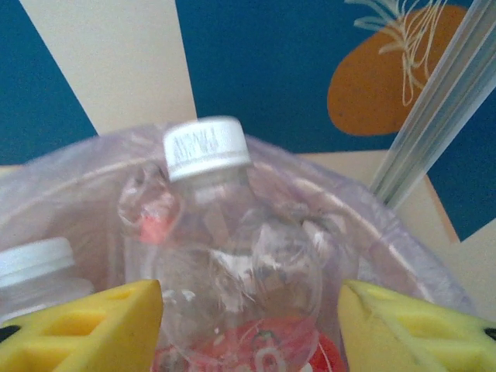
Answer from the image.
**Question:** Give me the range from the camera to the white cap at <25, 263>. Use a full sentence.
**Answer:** From where the picture was taken, the white cap at <25, 263> is about 162 millimeters away.

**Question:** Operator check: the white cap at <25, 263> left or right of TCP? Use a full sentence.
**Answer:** The side of the gripper that the white cap at <25, 263> is on is the left.

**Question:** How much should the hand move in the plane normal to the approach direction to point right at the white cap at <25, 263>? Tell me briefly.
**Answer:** Go 121 millimeters left and 38 millimeters down.

